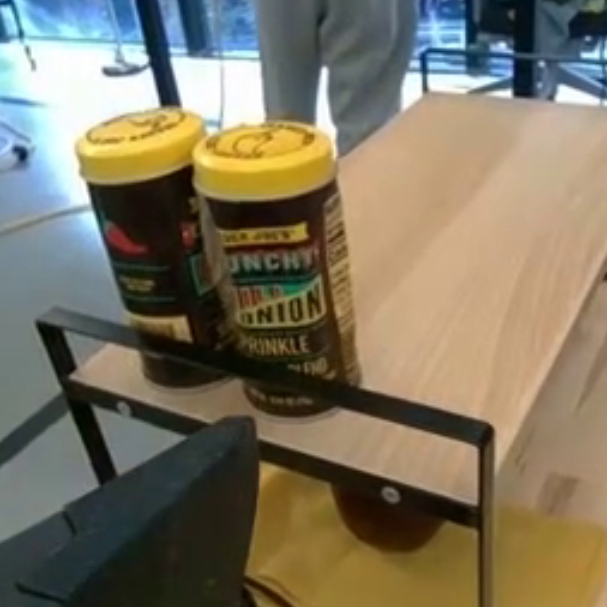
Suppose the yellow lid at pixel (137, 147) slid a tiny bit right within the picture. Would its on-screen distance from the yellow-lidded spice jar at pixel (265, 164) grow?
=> No
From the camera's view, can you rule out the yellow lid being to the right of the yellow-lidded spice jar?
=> Yes
